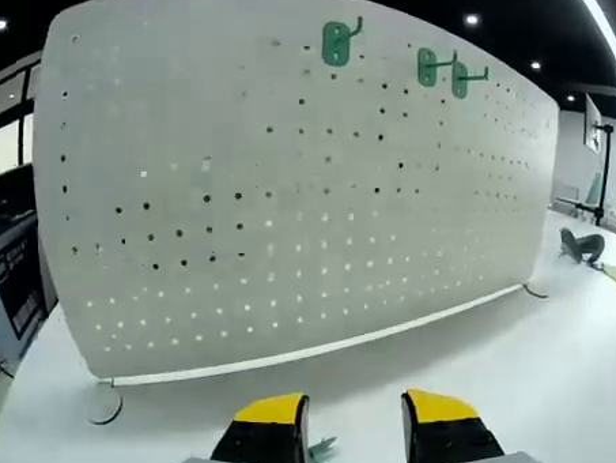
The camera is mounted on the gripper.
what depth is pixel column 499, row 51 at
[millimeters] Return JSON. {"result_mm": 2875}
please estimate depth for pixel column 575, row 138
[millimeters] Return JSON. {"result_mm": 3304}
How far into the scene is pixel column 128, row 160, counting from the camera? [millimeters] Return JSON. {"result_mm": 189}
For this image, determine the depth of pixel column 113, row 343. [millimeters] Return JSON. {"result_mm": 219}
